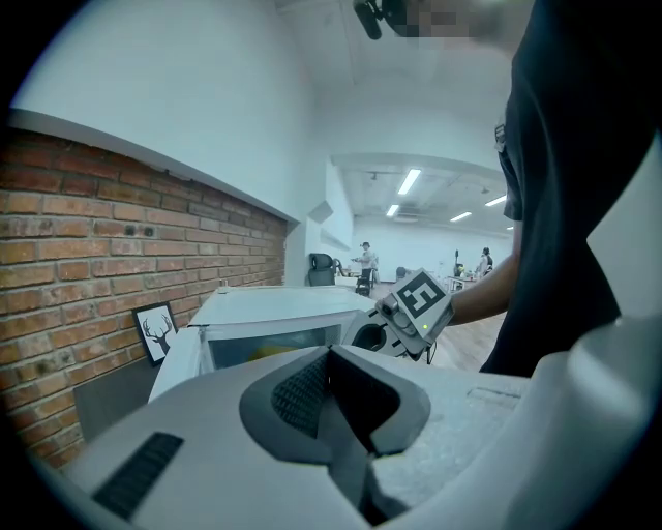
### Relative to the camera, is the surface at 229,149 farther off than the surface at 262,158?
No.

### Find the distance between the surface at 465,221 and the camera. Give it in meters.
Looks like 4.180 meters.

### Range to the surface at 455,226 in meters?
Estimated at 4.280 meters.

### Depth of the surface at 411,182 from the viewer in meters?
About 2.914 meters.

